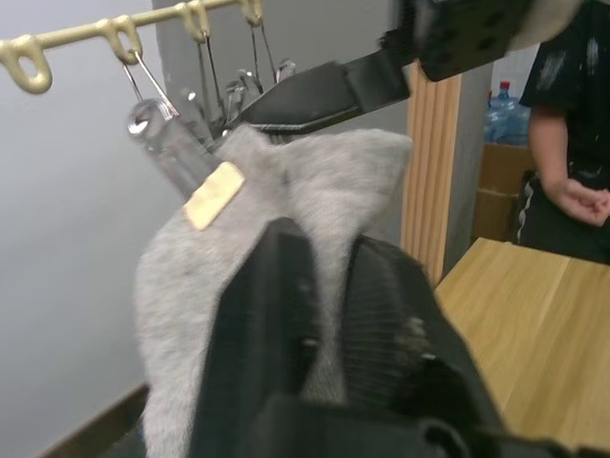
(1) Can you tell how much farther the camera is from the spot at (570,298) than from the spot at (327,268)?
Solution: Roughly 30.9cm.
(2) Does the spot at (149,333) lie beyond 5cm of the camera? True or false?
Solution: True.
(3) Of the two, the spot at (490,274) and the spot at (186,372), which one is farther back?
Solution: The spot at (490,274).
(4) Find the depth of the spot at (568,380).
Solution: Roughly 32.1cm.
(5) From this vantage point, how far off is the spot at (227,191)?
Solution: Roughly 12.1cm.
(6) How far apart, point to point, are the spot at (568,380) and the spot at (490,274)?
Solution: Roughly 14.4cm.
